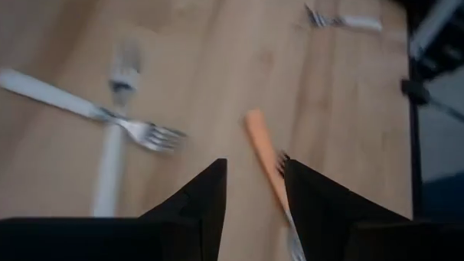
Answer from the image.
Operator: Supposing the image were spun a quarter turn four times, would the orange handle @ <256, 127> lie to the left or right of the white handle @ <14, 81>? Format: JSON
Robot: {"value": "right"}
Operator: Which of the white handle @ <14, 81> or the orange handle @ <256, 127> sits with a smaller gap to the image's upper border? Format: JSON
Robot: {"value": "the white handle"}
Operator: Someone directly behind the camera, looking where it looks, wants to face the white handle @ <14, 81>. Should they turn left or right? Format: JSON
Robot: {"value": "left"}
